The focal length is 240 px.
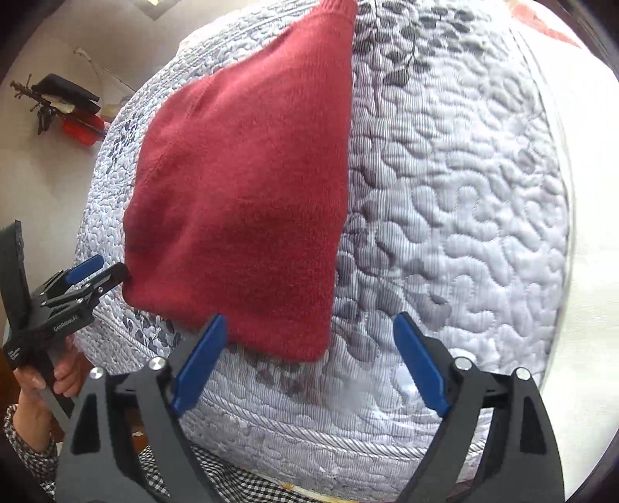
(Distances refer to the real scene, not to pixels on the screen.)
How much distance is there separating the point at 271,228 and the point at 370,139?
10.6cm

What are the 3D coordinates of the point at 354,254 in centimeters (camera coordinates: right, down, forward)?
(3.1, 0.0, 16.8)

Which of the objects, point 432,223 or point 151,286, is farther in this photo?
point 151,286

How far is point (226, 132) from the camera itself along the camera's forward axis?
0.527 feet

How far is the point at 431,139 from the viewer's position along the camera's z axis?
147mm

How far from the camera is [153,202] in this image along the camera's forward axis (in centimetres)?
18.4

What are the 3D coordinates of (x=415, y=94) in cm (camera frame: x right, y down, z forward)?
(8.7, -13.2, 15.1)

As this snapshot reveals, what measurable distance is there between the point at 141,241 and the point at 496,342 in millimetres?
313

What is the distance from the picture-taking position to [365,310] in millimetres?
160

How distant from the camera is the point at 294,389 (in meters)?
0.17

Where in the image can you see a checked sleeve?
[24, 448]

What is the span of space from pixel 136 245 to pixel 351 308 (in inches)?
8.36

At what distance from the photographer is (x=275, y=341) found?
147mm

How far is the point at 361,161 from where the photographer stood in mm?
170

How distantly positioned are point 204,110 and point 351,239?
0.19m

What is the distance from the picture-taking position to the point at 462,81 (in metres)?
0.13

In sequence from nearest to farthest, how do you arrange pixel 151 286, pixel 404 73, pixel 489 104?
pixel 489 104
pixel 404 73
pixel 151 286
